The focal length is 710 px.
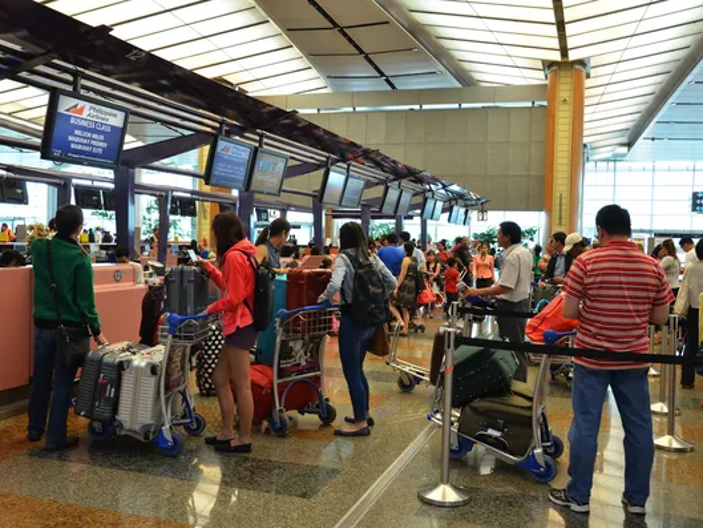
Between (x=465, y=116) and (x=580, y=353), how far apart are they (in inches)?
1149

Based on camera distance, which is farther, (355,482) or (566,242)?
(566,242)

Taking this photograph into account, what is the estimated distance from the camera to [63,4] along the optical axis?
18.9 m

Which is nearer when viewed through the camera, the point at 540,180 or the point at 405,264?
the point at 405,264

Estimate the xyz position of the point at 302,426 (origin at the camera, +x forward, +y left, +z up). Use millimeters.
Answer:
(5581, 386, -1273)

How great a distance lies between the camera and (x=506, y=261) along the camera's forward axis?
627cm

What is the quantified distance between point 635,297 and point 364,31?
21.1 meters

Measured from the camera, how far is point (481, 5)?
1934cm

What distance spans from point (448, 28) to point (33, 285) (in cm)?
1983

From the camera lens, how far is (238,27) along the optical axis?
2367 centimetres

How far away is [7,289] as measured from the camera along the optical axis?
211 inches

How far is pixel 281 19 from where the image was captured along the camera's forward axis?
75.3 feet

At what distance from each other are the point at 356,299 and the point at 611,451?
2157 millimetres

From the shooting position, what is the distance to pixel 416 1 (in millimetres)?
20276

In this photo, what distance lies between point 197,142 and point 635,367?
687 centimetres

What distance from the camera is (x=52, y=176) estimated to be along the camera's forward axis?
496 inches

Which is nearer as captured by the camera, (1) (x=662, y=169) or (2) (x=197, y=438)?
(2) (x=197, y=438)

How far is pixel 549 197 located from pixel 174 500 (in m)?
23.3

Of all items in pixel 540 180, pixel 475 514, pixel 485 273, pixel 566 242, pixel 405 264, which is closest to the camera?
pixel 475 514

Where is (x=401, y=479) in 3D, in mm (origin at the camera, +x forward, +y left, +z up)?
(4354, -307, -1313)

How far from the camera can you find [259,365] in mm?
5576

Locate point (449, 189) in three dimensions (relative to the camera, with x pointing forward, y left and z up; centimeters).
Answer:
(2289, -314, 238)

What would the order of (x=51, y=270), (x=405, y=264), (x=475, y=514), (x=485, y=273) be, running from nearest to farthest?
(x=475, y=514)
(x=51, y=270)
(x=405, y=264)
(x=485, y=273)
